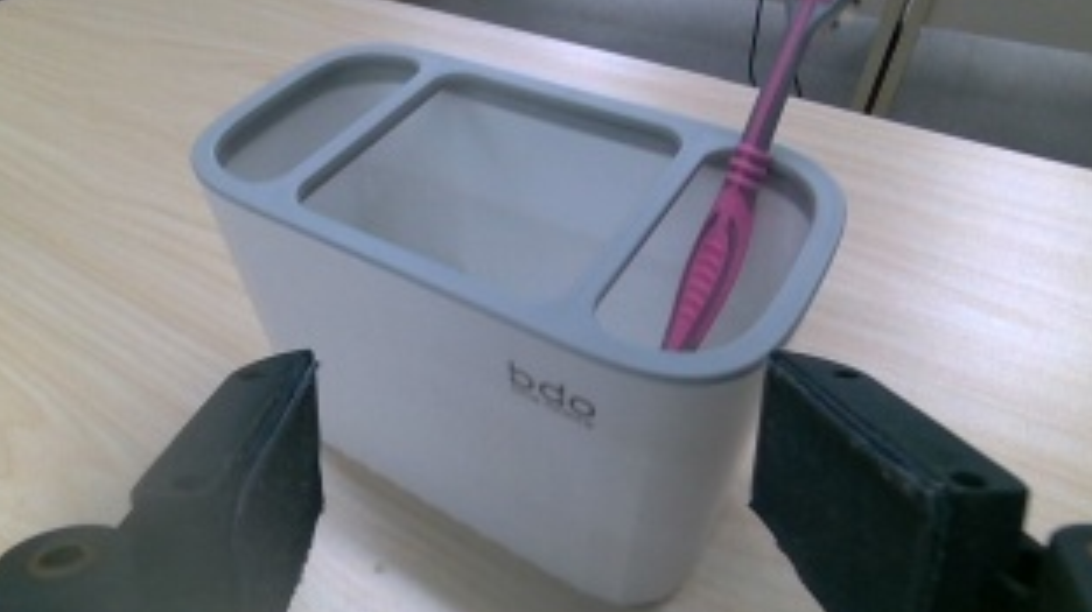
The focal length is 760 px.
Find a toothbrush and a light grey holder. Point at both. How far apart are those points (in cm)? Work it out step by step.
Toothbrush: pixel (701, 288), depth ≈ 18.7 cm
Light grey holder: pixel (460, 208), depth ≈ 25.0 cm
Difference across the image ≈ 6.8 cm
Depth difference = 25.0 - 18.7 = 6.3 cm
Total distance = √(difference across the image² + depth difference²) = √(6.8² + 6.3²) = 9.3 cm
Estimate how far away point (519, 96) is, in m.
0.21
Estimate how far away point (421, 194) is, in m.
0.24
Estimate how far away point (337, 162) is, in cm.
18.7
